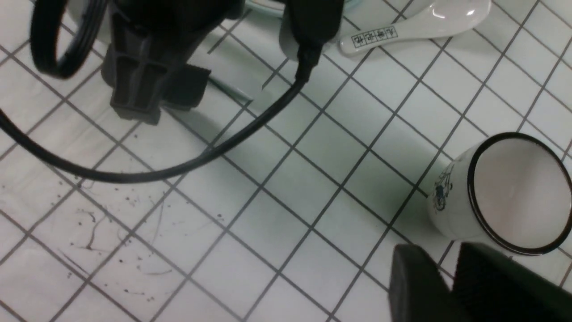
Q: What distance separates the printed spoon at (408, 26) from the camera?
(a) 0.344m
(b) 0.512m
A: a
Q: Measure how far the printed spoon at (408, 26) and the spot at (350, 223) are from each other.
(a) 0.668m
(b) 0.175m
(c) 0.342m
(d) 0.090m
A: b
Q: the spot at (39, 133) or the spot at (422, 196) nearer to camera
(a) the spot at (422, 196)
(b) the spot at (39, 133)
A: b
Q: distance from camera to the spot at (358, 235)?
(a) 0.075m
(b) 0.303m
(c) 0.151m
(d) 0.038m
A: b
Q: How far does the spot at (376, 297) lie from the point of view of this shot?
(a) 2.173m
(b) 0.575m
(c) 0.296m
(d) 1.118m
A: c
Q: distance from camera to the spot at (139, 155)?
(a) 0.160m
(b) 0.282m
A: b
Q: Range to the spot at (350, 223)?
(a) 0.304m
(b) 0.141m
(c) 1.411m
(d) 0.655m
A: a
